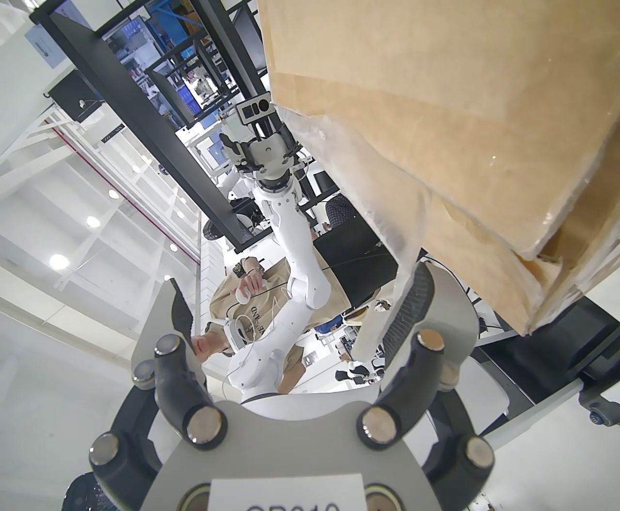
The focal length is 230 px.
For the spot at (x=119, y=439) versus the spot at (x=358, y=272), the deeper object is the spot at (x=358, y=272).
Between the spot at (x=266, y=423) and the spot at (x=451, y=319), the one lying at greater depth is the spot at (x=451, y=319).
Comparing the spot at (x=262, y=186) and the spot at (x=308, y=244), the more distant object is the spot at (x=308, y=244).
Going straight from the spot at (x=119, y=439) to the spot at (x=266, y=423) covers 4.2 cm.
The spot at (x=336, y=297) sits 85.8 cm from the camera.
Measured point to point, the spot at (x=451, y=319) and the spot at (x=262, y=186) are 42.0 cm apart.
